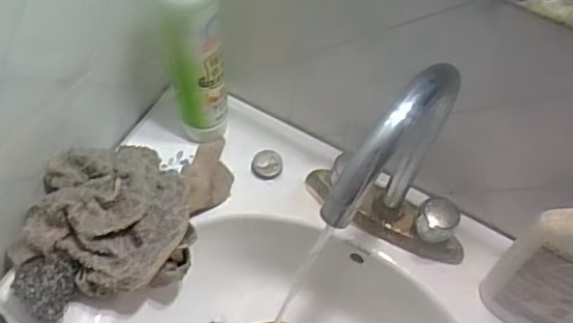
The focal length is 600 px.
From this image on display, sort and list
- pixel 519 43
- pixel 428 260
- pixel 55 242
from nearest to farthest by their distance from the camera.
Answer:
1. pixel 519 43
2. pixel 55 242
3. pixel 428 260

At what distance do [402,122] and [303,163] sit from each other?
0.308 meters

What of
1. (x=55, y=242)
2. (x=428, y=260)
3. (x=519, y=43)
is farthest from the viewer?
(x=428, y=260)

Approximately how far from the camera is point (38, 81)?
52.8 cm

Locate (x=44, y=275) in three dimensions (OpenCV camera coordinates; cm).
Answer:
(-22.4, 10.6, 55.3)

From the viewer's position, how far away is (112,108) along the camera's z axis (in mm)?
651

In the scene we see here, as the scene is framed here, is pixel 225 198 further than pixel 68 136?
Yes

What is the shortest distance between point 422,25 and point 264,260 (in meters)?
0.328

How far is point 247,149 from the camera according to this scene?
70.2cm

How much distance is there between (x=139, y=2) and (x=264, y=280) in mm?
341

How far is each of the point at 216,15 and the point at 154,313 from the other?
12.38 inches

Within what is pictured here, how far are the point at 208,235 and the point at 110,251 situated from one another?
5.11 inches

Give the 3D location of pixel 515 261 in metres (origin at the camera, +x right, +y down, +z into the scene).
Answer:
(0.212, 0.093, 0.553)

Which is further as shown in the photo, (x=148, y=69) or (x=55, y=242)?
(x=148, y=69)

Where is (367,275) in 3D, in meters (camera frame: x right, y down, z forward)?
(0.093, 0.131, 0.684)

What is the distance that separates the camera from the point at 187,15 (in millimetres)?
556

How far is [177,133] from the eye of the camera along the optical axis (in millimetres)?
701

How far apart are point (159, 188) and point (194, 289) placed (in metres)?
0.138

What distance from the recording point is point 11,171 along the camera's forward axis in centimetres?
55.8

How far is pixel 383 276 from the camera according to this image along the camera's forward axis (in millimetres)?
674

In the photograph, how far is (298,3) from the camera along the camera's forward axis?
0.584m

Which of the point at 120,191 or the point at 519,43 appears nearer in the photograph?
the point at 519,43

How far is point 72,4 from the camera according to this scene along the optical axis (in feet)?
1.679
